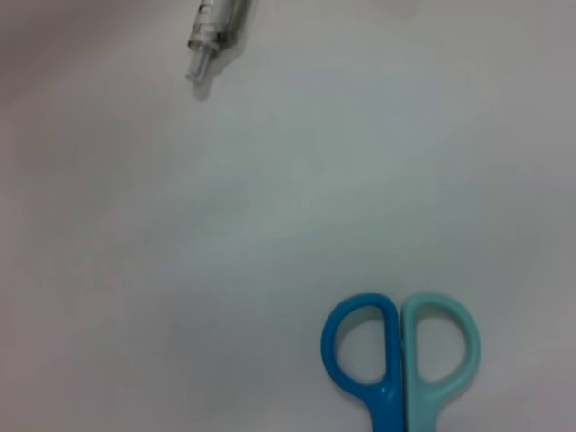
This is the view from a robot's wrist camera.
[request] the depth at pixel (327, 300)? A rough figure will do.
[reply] Its depth is about 19 cm.
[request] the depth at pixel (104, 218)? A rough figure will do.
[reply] Its depth is about 20 cm.
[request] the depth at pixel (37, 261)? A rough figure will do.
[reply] Its depth is about 20 cm.
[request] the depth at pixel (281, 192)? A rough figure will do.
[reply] Its depth is about 19 cm.
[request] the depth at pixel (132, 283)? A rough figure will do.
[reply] Its depth is about 19 cm.
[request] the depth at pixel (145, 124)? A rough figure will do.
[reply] Its depth is about 20 cm.
